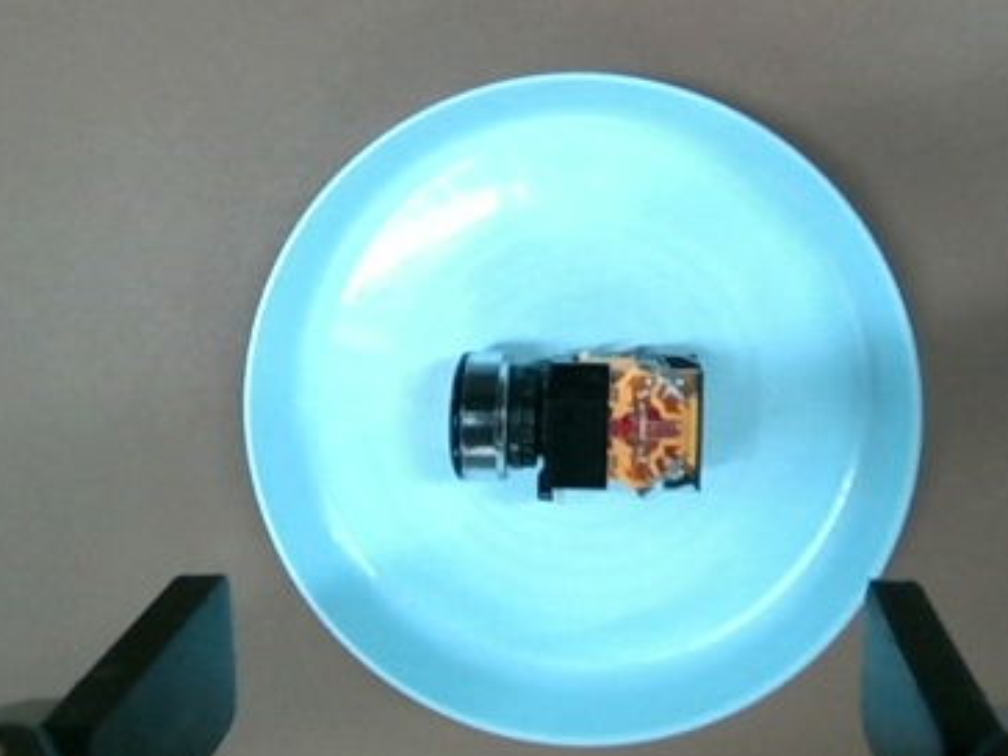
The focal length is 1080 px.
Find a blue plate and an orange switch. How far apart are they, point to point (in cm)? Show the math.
Blue plate: at (372, 386), depth ~ 30.6 cm
Orange switch: at (585, 422), depth ~ 27.9 cm
Offset across the image ~ 6.2 cm
Depth offset = 30.6 - 27.9 = 2.7 cm
Total distance = sqrt(offset across the image**2 + depth offset**2) = sqrt(6.2**2 + 2.7**2) = 6.8 cm
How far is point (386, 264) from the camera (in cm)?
30.3
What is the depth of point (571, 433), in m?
0.279
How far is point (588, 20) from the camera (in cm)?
30.8
